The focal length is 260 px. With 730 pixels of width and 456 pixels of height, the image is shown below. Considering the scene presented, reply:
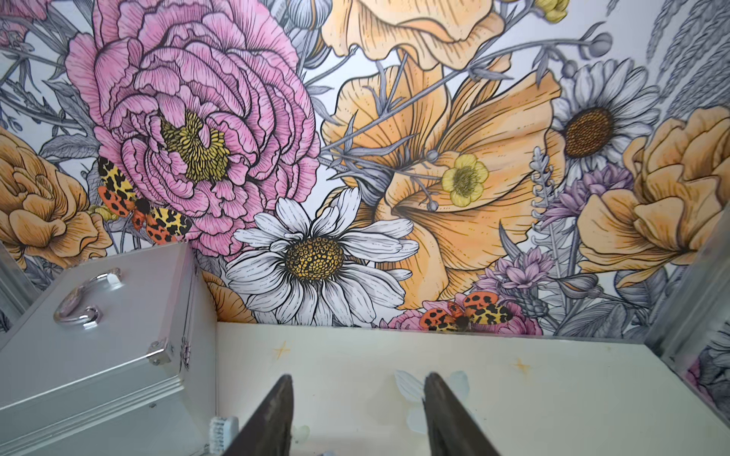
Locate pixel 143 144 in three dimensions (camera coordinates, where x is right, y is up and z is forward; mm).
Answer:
(-309, 126, 368)

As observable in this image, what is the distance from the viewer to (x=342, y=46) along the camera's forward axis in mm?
292

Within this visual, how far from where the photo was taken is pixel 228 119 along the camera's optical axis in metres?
0.342

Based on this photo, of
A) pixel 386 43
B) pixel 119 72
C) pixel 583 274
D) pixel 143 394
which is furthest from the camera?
pixel 583 274

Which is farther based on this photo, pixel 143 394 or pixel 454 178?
pixel 454 178

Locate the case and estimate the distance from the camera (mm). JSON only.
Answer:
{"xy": [99, 354], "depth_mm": 237}

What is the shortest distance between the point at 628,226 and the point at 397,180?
326mm

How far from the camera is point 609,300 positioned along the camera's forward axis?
41.1 centimetres

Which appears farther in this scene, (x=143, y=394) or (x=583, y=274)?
(x=583, y=274)

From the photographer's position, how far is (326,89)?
1.029ft

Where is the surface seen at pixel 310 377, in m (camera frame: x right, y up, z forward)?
(-0.073, -0.196, 0.386)

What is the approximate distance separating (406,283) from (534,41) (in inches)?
12.90

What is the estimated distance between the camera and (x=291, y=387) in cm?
9.4

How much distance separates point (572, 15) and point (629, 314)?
1.411 ft

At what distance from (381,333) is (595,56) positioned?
1.436 feet

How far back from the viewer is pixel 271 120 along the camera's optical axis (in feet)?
1.104

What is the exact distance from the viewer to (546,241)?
37.3cm

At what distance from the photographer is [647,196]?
334 mm
